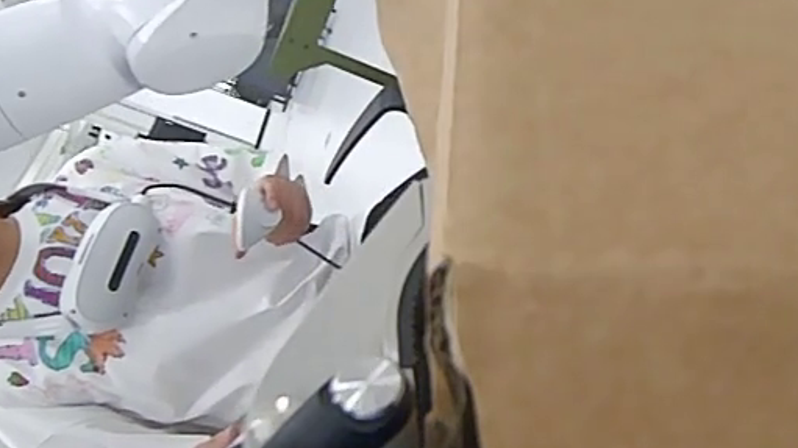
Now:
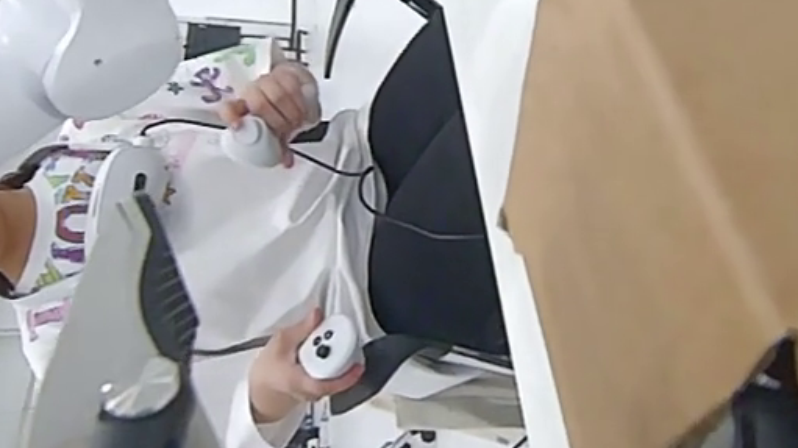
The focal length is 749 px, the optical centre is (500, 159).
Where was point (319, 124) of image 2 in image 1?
[307, 226]
